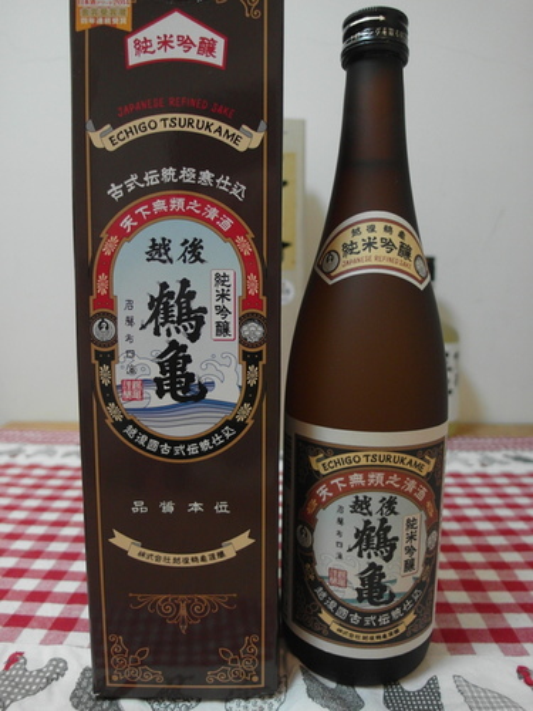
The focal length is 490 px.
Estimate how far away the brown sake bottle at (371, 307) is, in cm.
24.2
